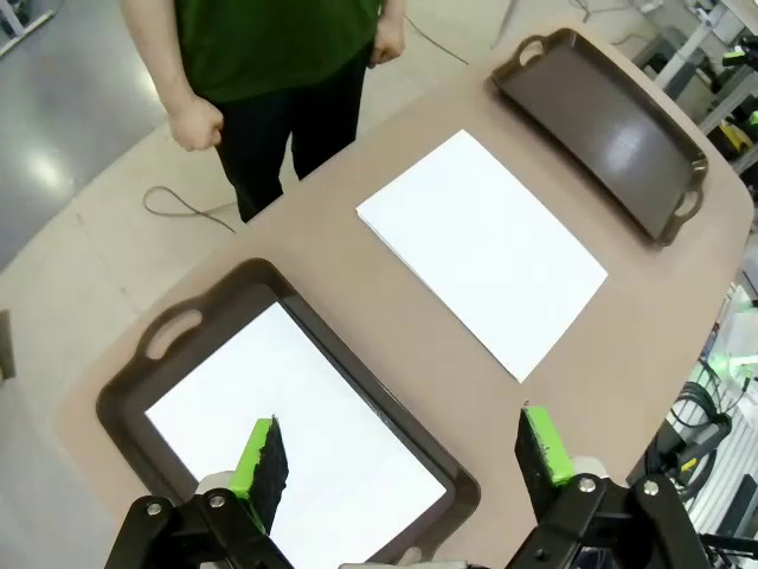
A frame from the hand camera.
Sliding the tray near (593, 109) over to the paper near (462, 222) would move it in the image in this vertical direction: down.
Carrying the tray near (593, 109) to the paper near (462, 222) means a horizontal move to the left in the frame.
